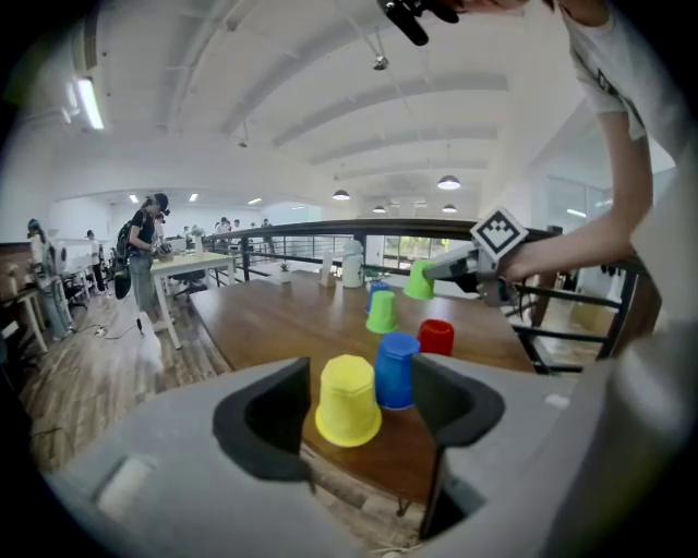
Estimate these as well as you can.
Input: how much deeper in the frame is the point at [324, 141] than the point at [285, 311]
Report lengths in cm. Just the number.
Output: 306.8
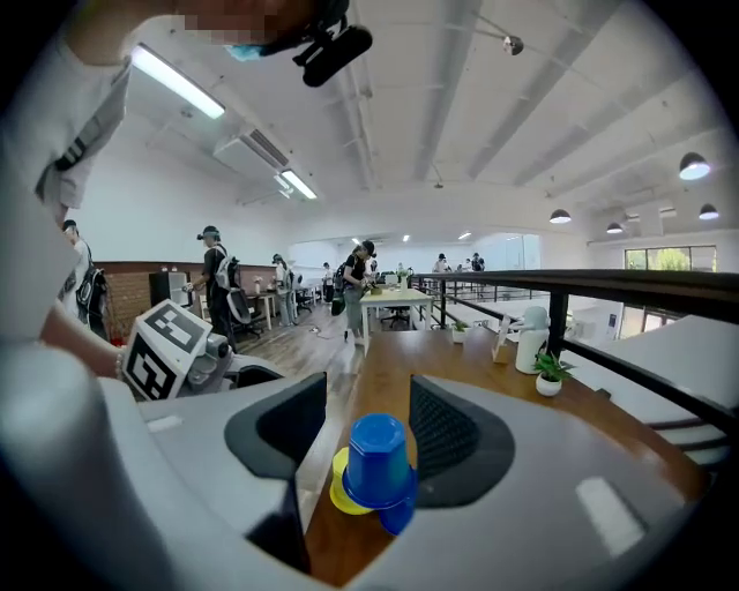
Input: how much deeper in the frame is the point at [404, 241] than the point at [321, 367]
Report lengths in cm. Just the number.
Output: 291.8
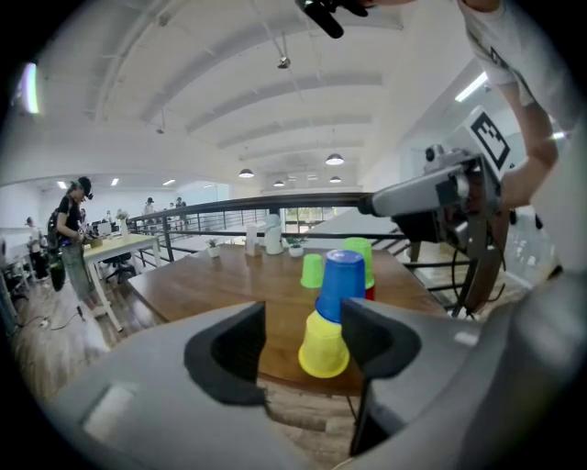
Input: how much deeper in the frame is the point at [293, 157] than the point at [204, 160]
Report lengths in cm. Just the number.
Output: 124.2
